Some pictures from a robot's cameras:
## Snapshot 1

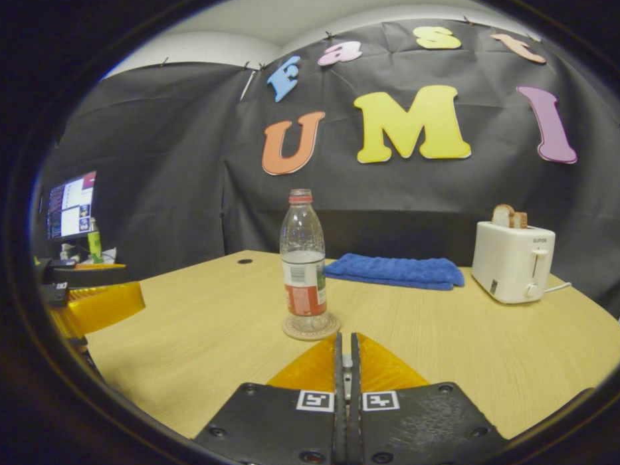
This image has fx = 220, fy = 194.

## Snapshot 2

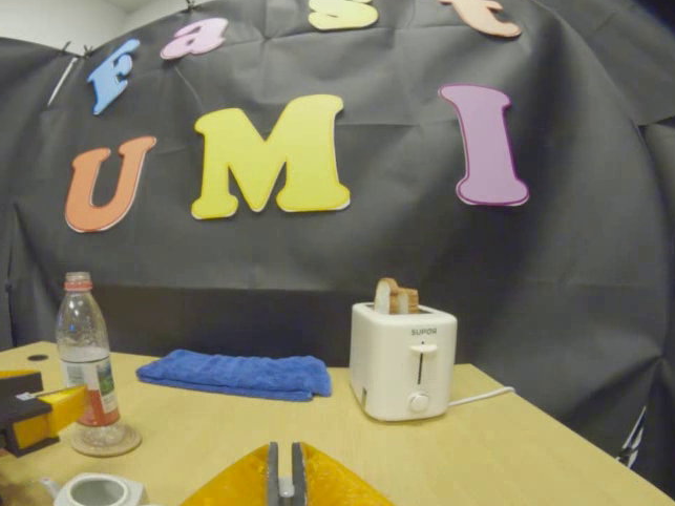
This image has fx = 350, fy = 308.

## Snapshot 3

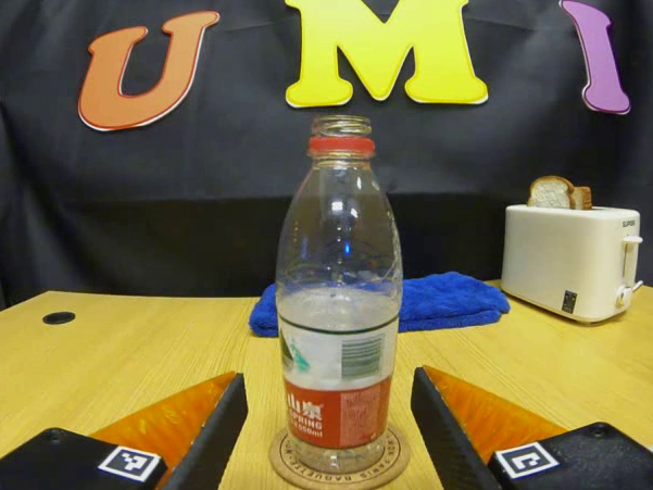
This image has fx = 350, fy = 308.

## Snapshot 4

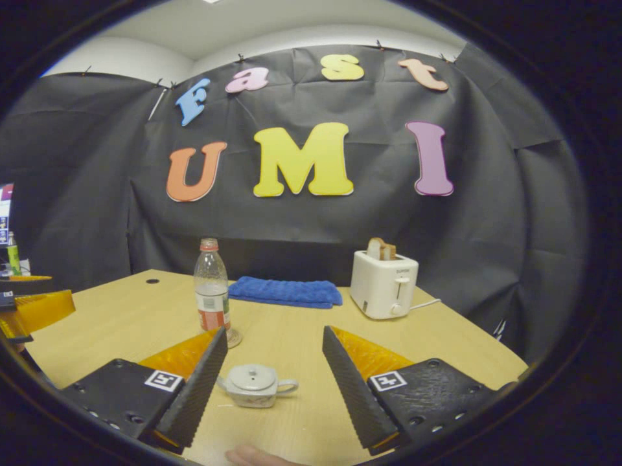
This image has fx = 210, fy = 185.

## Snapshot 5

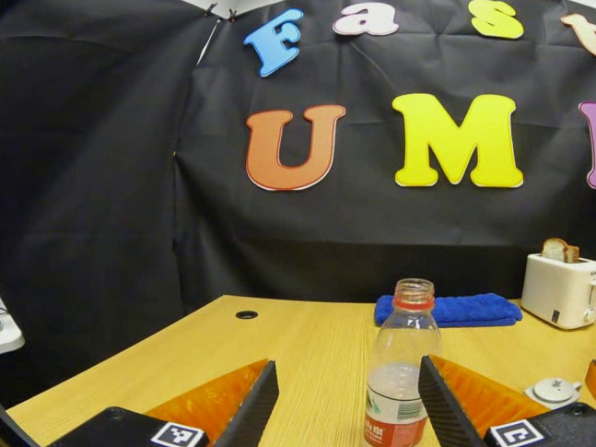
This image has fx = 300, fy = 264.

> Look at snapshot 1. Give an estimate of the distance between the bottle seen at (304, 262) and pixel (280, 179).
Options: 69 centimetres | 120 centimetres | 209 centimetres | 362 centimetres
69 centimetres
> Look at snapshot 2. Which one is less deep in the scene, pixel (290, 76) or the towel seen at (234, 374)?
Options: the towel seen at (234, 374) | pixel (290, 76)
the towel seen at (234, 374)
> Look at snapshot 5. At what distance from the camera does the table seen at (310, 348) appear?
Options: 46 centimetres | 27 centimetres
46 centimetres
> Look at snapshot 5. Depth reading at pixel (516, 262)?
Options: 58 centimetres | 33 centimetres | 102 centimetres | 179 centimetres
58 centimetres
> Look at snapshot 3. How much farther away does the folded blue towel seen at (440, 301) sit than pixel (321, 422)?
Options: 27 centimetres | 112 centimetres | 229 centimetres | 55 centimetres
27 centimetres
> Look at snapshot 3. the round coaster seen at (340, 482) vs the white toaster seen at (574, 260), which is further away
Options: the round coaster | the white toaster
the white toaster
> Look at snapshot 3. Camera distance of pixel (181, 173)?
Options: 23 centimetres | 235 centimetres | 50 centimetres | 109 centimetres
50 centimetres
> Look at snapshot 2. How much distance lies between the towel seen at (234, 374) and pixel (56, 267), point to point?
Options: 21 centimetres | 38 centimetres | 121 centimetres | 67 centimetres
67 centimetres
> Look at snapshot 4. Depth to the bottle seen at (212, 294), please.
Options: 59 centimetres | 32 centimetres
32 centimetres
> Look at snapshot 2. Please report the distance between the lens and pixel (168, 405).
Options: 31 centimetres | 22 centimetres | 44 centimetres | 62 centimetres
44 centimetres
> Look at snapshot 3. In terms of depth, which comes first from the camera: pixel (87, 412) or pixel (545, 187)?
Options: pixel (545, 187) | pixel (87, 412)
pixel (87, 412)
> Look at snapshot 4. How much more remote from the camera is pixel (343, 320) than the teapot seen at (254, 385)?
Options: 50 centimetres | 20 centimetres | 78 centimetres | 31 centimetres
31 centimetres
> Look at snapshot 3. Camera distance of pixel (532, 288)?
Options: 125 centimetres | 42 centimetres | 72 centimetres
42 centimetres
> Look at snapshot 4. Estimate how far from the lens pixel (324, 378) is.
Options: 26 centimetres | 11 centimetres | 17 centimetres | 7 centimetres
26 centimetres
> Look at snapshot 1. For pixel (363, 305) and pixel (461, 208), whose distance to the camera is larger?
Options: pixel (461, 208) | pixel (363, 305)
pixel (461, 208)
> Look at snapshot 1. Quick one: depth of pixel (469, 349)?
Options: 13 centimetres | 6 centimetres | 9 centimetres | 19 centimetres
19 centimetres
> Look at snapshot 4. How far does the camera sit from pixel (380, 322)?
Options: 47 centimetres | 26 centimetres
47 centimetres
